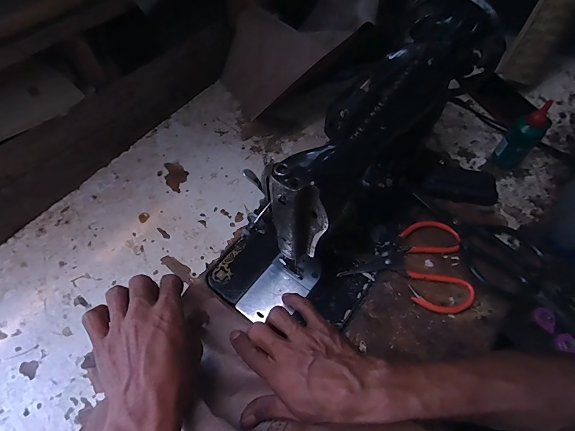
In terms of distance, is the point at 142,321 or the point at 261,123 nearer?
the point at 142,321

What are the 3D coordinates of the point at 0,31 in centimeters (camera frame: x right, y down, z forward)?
(-36.7, -23.6, 44.8)

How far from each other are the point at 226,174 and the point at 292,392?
32.0 centimetres

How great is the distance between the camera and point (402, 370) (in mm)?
310

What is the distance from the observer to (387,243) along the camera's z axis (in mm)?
447

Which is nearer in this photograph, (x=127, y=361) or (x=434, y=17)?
(x=127, y=361)

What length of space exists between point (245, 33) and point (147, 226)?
0.345m

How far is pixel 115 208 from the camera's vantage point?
48.9 centimetres

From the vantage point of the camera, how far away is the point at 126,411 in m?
0.269

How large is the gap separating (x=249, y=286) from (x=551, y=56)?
638mm

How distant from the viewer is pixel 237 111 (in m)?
0.579

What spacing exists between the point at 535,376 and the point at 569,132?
0.429 m

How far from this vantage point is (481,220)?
45.8 centimetres

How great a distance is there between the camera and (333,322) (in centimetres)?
40.1

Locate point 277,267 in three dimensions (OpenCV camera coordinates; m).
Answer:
(-0.013, 0.068, 0.436)

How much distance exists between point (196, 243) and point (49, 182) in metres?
0.332

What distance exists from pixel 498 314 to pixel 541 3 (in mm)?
485

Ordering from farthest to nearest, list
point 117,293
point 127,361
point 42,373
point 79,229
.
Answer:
1. point 79,229
2. point 42,373
3. point 117,293
4. point 127,361

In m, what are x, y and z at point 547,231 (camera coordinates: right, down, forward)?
(0.749, 0.047, 0.932)

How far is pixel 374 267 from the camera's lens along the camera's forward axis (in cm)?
43.1

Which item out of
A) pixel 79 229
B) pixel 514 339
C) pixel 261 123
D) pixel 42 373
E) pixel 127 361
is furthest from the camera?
pixel 514 339

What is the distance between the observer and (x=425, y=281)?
413 mm

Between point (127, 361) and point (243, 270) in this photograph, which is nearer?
point (127, 361)
